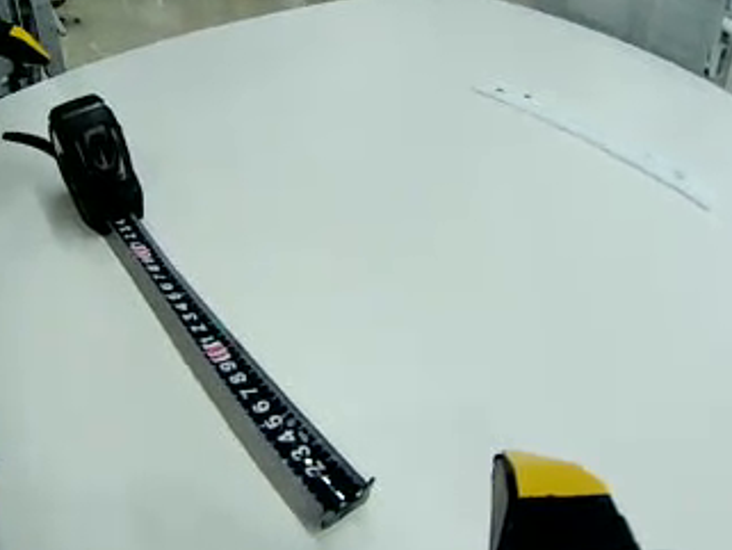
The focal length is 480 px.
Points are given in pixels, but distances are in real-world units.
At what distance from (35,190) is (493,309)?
372mm

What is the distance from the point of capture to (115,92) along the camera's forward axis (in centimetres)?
49.2

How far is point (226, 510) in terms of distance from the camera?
184 millimetres

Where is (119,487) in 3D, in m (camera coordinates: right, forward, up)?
(-0.104, 0.181, -0.099)

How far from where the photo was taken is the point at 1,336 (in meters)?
0.227

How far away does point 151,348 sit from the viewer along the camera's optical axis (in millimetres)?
240

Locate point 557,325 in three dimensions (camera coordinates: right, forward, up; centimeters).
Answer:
(11.8, 27.8, -3.1)

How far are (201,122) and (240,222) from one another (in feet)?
0.568

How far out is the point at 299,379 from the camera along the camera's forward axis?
0.238 meters

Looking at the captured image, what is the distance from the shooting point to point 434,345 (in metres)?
0.262

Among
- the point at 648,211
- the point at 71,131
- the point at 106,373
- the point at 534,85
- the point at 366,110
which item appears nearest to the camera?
the point at 106,373

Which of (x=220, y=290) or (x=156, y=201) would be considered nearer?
(x=220, y=290)

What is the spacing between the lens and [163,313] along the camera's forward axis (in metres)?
0.251

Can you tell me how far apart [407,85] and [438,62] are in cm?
10.7

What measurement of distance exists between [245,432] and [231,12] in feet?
13.001

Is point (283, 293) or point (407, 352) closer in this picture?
point (407, 352)

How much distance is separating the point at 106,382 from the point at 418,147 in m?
0.317

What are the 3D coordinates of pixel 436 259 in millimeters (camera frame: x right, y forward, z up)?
(46, 312, 10)

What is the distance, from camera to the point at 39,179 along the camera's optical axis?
351 millimetres

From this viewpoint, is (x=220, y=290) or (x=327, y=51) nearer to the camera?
(x=220, y=290)

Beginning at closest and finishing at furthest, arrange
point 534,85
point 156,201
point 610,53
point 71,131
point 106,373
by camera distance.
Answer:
point 106,373 < point 71,131 < point 156,201 < point 534,85 < point 610,53

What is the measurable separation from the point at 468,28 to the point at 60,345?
2.565 feet

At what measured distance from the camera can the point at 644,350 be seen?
0.266m
